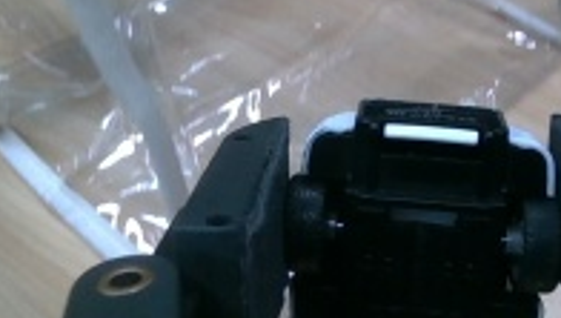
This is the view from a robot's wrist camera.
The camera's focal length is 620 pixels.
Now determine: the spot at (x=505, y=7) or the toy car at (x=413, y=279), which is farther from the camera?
The spot at (x=505, y=7).
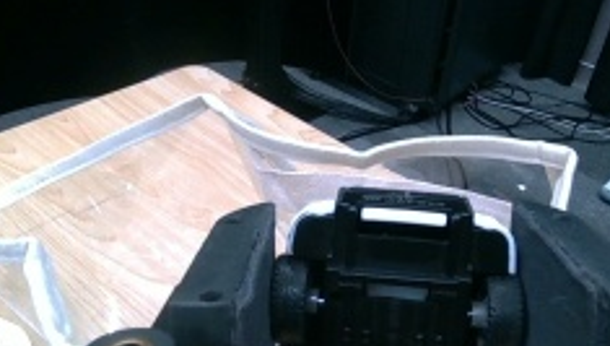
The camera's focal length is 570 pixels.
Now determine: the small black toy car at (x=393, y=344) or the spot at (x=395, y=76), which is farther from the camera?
The spot at (x=395, y=76).
